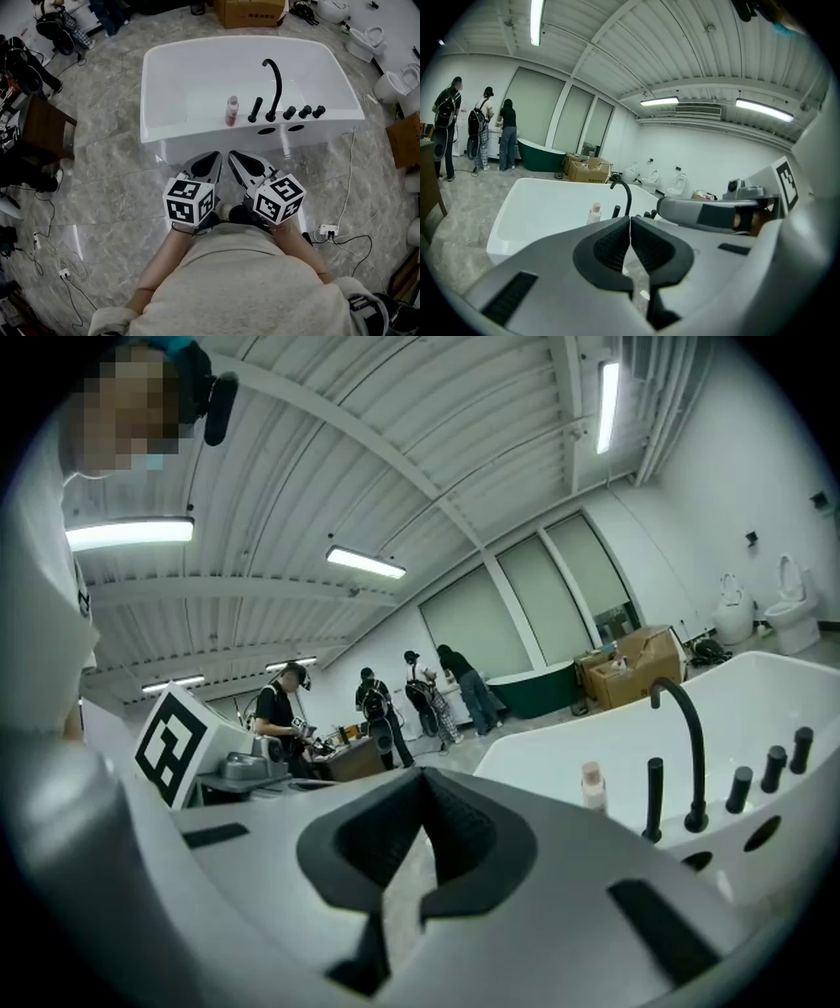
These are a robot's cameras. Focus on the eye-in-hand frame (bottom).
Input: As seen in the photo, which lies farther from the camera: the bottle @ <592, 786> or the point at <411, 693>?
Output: The point at <411, 693>
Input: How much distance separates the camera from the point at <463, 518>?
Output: About 243.5cm
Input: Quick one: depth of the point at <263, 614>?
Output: About 259.9cm
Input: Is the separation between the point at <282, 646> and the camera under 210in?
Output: Yes
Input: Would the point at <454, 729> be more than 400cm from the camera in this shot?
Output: No
